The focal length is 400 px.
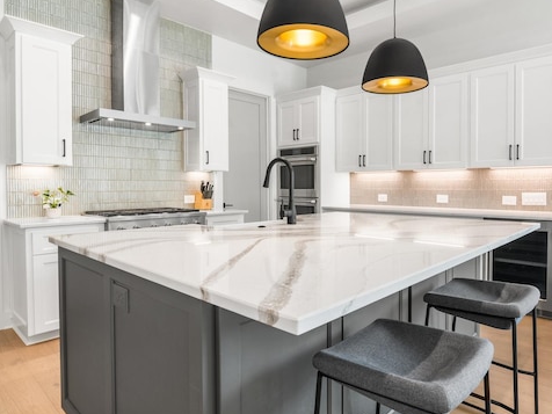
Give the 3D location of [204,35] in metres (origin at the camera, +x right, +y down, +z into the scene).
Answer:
(-0.83, -2.04, 4.84)

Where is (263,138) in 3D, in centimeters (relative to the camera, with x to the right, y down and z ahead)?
(-16, -94, 554)

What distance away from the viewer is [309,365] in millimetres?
1416

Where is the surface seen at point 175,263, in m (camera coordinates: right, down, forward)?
(-0.30, 0.17, 1.26)

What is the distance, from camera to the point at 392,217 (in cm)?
296

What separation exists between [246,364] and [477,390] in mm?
1720

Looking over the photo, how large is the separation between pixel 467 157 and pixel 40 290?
4.01 m

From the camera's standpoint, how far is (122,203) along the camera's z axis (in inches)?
164

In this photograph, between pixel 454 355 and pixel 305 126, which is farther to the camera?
pixel 305 126

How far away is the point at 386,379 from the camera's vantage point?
1013mm

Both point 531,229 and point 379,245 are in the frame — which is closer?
point 379,245

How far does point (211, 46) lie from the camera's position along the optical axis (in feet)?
16.1

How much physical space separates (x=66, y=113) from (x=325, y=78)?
11.5 ft

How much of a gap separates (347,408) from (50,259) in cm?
264

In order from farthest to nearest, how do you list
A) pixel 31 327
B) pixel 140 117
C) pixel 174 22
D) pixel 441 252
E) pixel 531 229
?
pixel 174 22 > pixel 140 117 > pixel 31 327 > pixel 531 229 > pixel 441 252

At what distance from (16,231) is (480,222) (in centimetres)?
341

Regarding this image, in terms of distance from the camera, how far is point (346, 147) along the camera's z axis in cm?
517

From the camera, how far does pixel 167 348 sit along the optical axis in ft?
3.99

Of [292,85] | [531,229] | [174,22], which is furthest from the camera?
[292,85]

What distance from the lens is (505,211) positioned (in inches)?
153

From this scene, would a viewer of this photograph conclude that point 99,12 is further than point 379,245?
Yes

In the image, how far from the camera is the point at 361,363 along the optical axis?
3.69ft

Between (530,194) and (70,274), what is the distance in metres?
4.06
